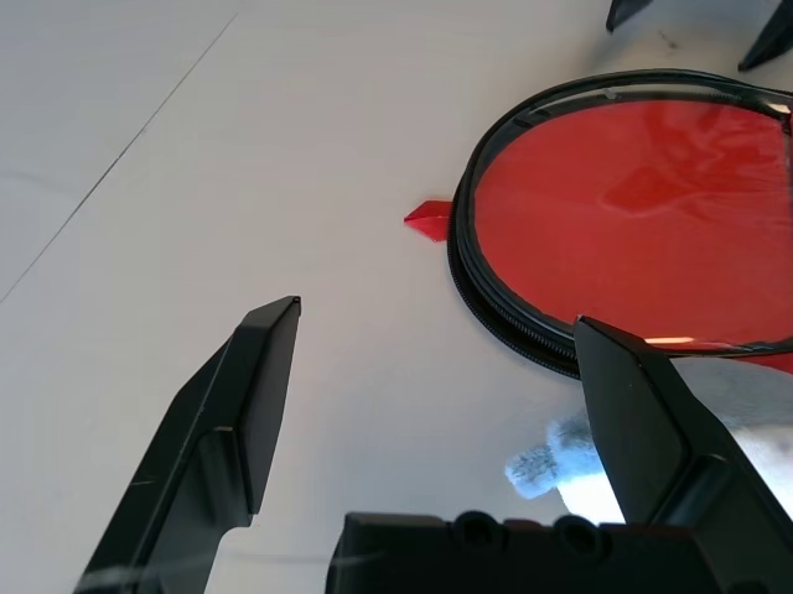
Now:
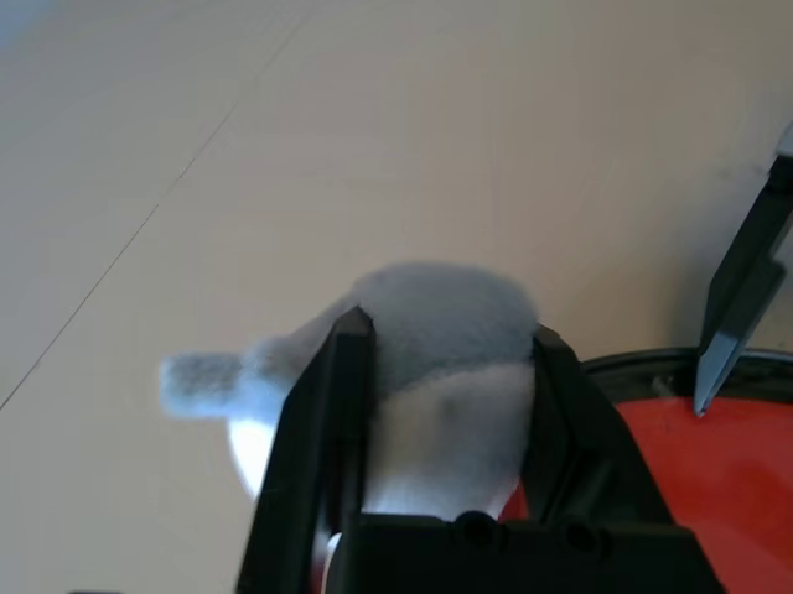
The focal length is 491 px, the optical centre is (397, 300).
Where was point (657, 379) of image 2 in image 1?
[622, 94]
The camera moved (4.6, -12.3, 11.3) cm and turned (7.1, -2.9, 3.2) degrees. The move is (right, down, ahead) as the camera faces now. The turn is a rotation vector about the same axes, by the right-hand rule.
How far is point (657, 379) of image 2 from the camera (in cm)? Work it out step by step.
Match in image 1: (622, 94)
Lens distortion: small
Corrected for the turn = (622, 94) rotated by (-7.1, 2.9, -3.2) degrees = (632, 146)
Shift in y = 146 - 379 = -233 px
Pixels from centre = 146 - 300 = -154 px
Depth = (focal length × move down - pixels from centre × move ahead) / shift = (491 × (-12.3) - (-154) × 11.3) / (-233) = (-6039.3 - (-1740.2)) / (-233) = -4299.1 / (-233) = 18.5 cm
